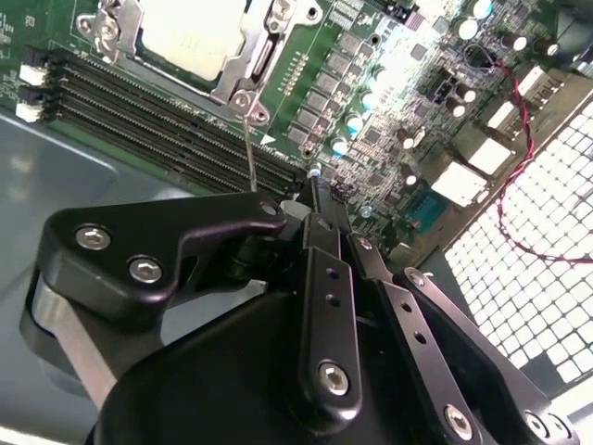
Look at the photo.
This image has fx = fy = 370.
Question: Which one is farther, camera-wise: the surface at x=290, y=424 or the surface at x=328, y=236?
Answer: Of the surface at x=290, y=424 and the surface at x=328, y=236, the camera is farther from the surface at x=328, y=236.

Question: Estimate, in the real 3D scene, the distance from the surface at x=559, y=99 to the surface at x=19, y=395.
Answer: Between the surface at x=559, y=99 and the surface at x=19, y=395, the distance is 23.6 cm.

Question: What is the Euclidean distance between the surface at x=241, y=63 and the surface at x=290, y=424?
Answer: The surface at x=290, y=424 lies at a distance from the surface at x=241, y=63 of about 16.2 cm.

